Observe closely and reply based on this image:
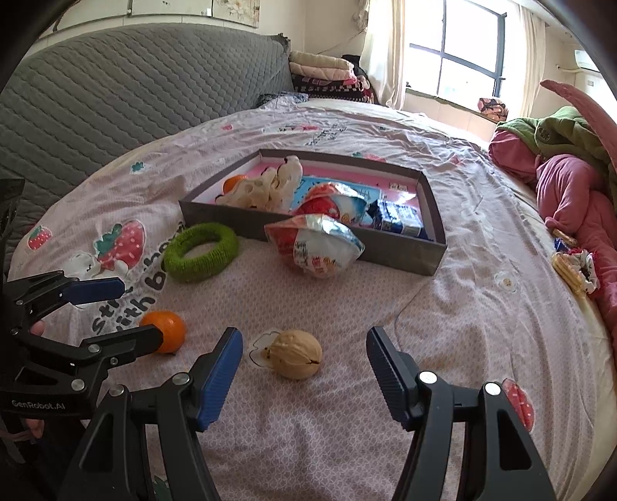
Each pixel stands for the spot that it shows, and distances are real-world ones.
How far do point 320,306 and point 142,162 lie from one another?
0.583 metres

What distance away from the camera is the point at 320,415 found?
12.6 centimetres

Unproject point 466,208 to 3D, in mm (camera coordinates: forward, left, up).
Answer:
(321, -268, 103)

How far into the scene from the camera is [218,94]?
846 millimetres

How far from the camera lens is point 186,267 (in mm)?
190

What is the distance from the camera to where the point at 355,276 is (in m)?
0.205

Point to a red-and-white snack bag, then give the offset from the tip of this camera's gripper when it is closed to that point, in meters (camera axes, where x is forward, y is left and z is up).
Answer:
[316,246], offset (0.042, -0.006, 0.053)

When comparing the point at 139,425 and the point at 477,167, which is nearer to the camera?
the point at 139,425

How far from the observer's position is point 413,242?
0.197 m

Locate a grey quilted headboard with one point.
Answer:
[116,96]

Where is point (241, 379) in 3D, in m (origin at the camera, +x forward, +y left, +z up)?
(0.143, 0.043, -0.074)

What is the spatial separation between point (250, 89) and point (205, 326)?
1402 mm

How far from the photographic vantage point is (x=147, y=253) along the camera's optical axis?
0.726ft

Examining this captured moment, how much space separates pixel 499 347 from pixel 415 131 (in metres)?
0.829

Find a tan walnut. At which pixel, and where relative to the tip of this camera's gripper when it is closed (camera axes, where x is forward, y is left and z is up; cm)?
[296, 353], offset (0.7, 0.7, -1.4)

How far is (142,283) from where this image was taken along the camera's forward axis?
0.197 m

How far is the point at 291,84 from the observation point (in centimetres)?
147.7

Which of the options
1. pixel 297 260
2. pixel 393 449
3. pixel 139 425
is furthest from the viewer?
pixel 297 260

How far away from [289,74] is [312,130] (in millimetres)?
1411
